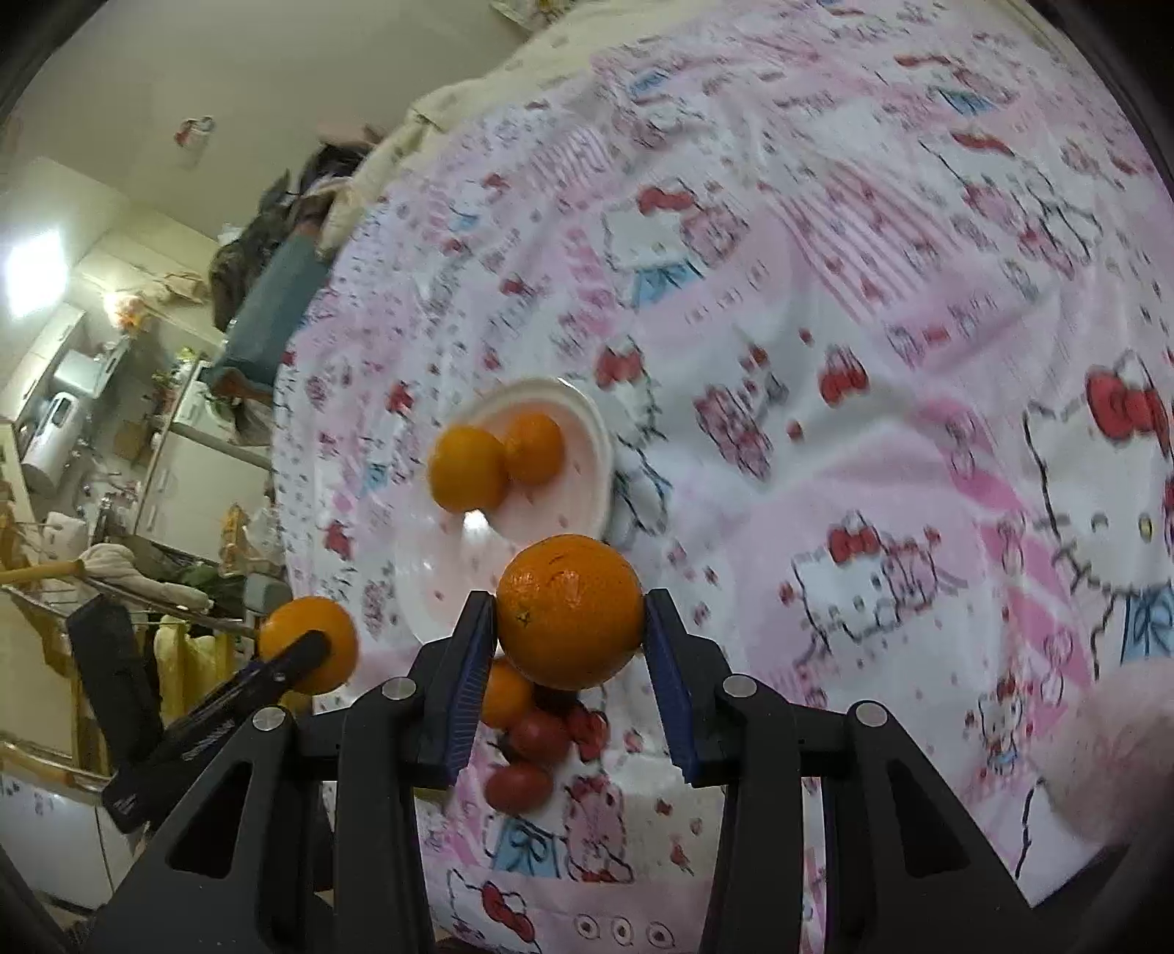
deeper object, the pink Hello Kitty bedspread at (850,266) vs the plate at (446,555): plate
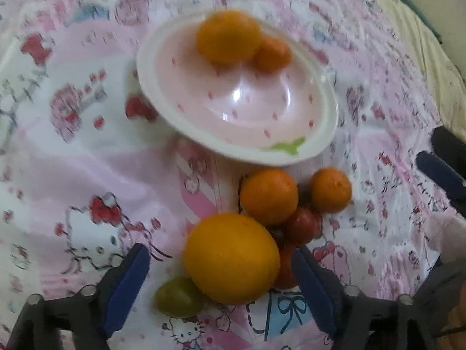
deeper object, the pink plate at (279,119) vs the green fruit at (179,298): pink plate
